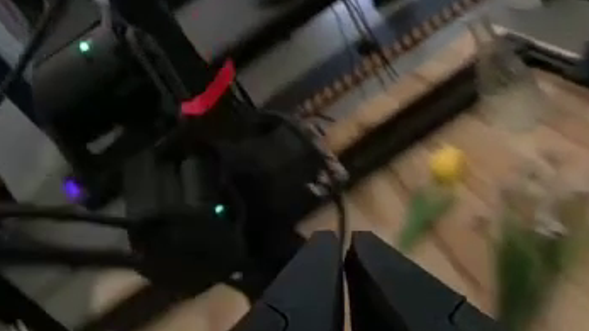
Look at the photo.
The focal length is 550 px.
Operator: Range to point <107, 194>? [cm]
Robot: 34.1cm
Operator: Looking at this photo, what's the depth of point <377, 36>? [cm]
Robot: 315.6cm
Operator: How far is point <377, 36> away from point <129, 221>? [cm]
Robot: 300.6cm
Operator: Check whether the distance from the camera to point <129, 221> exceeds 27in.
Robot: no
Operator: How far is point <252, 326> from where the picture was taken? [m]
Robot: 0.066m
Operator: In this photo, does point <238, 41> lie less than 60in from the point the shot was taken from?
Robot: yes
